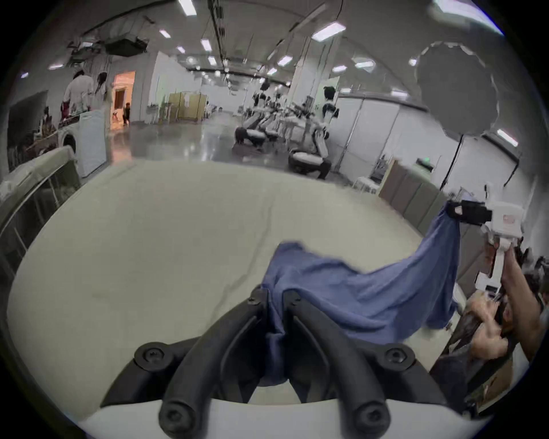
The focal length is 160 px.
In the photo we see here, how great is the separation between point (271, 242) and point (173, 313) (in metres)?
0.312

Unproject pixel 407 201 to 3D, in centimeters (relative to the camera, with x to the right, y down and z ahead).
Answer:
(101.3, -14.7, 96.9)

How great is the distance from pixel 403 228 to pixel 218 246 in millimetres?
1098

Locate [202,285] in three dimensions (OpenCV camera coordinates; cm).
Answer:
(-15.1, 13.5, 29.9)

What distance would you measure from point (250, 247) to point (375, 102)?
3577 millimetres

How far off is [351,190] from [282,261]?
3.294ft

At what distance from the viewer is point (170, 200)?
0.492 m

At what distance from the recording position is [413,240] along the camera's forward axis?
75.7 centimetres

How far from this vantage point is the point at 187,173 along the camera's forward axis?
68.0 centimetres

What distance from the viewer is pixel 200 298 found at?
275 millimetres

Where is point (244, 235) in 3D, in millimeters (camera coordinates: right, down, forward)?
(-87, 43, 455)

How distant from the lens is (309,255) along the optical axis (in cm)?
45.1

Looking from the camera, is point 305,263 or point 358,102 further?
point 358,102

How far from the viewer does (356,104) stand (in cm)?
267.0

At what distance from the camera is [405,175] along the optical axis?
99.1 centimetres

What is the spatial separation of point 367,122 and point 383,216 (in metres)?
2.710

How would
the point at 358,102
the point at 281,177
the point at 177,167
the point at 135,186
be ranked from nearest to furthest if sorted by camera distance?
the point at 135,186 < the point at 177,167 < the point at 281,177 < the point at 358,102

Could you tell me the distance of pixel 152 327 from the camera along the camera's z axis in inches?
7.55

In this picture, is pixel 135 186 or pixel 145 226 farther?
pixel 135 186

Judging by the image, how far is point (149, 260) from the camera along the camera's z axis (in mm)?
297

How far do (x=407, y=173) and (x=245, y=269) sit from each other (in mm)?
1357

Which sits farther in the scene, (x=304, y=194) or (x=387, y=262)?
(x=304, y=194)

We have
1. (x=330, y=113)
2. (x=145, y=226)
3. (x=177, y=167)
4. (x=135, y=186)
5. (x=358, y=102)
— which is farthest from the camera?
(x=358, y=102)
